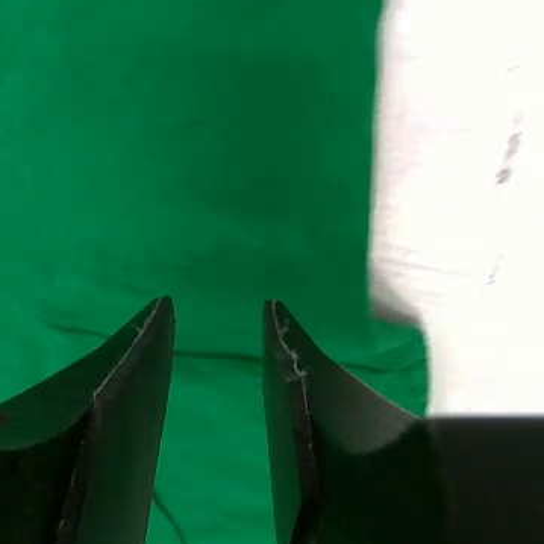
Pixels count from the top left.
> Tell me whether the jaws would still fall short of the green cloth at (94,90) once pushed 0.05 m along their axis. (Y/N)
Y
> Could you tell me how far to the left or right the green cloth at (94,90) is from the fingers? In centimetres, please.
Left 4 cm
